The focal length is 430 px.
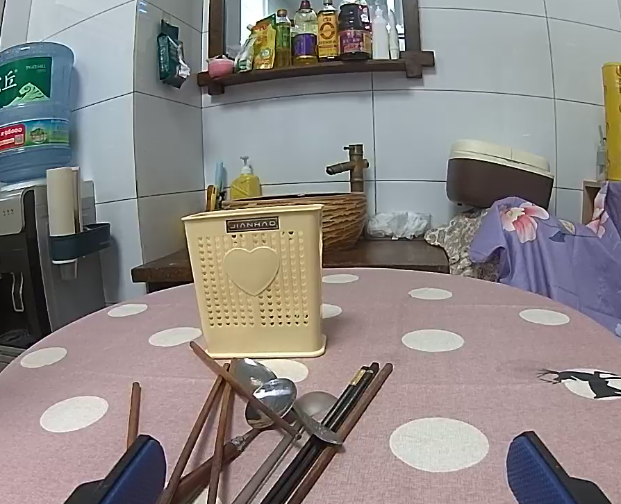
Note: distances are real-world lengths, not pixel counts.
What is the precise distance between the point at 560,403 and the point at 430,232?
0.937 meters

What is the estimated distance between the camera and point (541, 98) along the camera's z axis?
117.8cm

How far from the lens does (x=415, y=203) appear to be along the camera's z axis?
1.335m

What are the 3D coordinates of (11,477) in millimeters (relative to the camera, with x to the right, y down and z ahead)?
(-232, 158, 230)

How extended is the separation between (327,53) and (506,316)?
102.2 cm

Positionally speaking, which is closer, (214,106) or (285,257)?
(285,257)

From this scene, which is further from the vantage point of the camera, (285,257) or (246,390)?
(285,257)

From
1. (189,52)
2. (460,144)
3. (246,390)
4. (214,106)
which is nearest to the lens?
(246,390)

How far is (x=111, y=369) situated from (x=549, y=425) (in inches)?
17.31

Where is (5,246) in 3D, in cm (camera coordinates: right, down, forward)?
(-78.3, -4.7, 89.4)

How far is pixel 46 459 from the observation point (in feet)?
0.850

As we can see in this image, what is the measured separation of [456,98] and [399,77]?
0.193 m

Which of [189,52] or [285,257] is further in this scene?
[189,52]

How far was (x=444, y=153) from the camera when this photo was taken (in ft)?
4.222

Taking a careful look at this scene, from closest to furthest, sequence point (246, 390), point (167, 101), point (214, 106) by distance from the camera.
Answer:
point (246, 390) → point (167, 101) → point (214, 106)

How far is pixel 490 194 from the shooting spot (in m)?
1.050

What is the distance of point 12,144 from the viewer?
896 millimetres

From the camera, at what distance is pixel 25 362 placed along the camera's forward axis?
0.456 metres

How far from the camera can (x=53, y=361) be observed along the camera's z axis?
45.8 centimetres

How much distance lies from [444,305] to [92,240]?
2.842ft

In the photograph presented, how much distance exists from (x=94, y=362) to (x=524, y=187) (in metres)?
1.040

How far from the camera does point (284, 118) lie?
138.3 cm

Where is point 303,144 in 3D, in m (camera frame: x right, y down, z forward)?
(-0.024, -0.358, 1.383)
